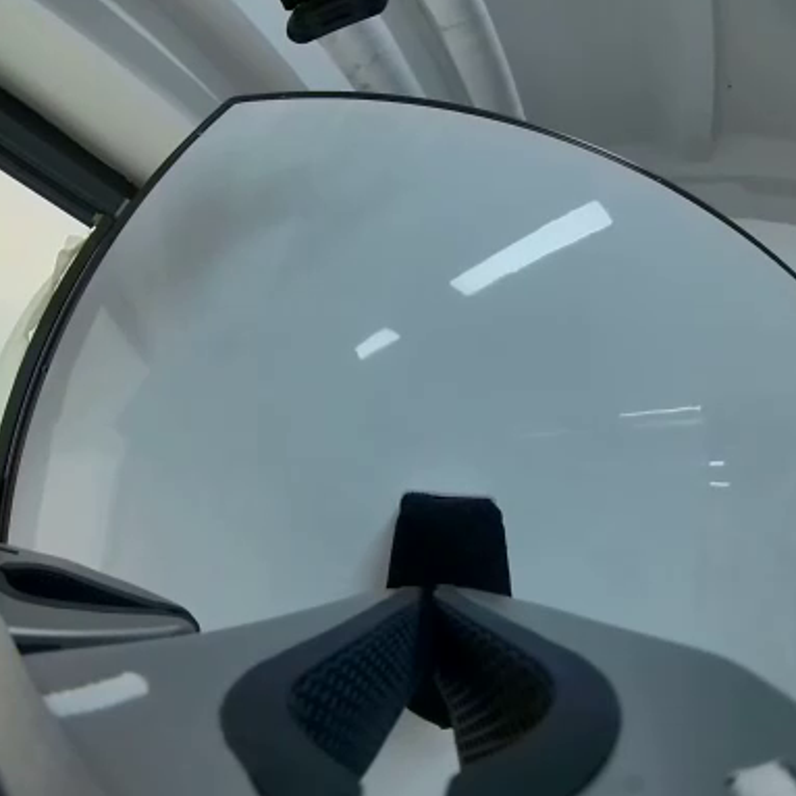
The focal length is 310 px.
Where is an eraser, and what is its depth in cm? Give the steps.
Position in the image: (449, 537)
Opposite edges: (394, 539), (506, 547)
Size in the image = √((506 − 394)² + (547 − 539)²) = 112 px
True size ≈ 6.0 cm
Depth = focal length × true size / size in the image = 310 × 6.0 / 112 = 16.6 cm
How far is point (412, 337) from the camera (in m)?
0.222
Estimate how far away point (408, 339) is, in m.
0.221
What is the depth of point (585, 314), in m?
0.247
